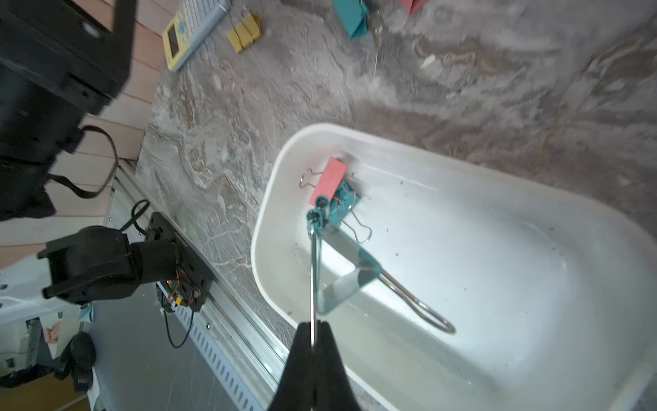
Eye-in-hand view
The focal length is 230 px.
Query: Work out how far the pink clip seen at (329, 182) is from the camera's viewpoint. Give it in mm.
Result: approx. 232 millimeters
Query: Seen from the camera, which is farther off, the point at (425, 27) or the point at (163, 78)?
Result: the point at (163, 78)
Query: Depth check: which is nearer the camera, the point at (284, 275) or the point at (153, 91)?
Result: the point at (284, 275)
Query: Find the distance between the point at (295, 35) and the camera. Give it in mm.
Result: approx. 295 millimeters
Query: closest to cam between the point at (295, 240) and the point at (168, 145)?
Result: the point at (295, 240)
